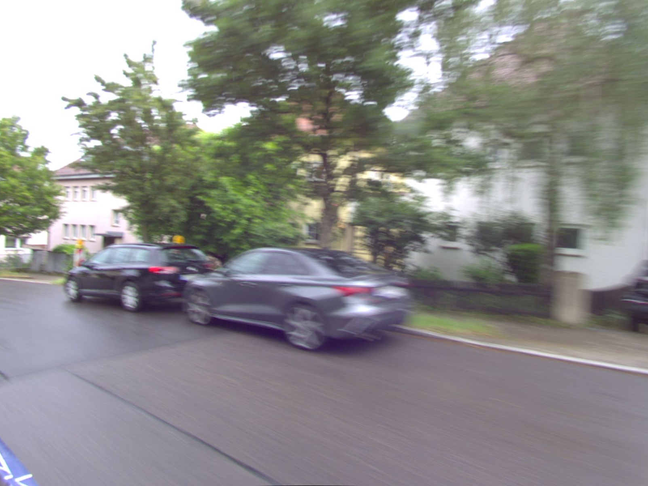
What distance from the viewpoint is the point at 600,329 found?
8813 mm

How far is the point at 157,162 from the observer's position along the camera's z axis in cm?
1337

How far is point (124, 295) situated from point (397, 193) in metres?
7.55

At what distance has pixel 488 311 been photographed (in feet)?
33.9

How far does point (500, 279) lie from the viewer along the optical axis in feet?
39.5

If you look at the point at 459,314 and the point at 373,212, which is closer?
the point at 459,314

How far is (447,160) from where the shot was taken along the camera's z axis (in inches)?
286

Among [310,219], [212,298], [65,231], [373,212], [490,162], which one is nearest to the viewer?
[212,298]

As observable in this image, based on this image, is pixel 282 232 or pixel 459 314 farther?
pixel 282 232

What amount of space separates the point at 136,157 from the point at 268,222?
17.9ft

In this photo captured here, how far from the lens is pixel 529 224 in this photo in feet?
41.0

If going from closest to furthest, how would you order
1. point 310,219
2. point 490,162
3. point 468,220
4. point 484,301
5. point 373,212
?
1. point 490,162
2. point 484,301
3. point 373,212
4. point 468,220
5. point 310,219

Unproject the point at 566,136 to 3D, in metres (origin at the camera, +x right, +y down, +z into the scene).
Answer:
(4.36, -1.87, 7.42)

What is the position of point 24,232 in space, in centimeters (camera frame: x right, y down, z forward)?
(-1663, -55, 2186)

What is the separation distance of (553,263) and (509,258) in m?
3.08

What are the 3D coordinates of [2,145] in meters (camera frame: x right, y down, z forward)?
(-17.39, -5.13, 21.26)

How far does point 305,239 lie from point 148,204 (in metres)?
6.38

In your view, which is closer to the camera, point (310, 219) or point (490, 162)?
point (490, 162)

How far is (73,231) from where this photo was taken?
31792 millimetres

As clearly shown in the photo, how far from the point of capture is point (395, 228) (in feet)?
44.7

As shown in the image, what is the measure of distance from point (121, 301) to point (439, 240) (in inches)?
496

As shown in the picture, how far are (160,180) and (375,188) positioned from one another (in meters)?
8.22

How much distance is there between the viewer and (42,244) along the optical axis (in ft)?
135
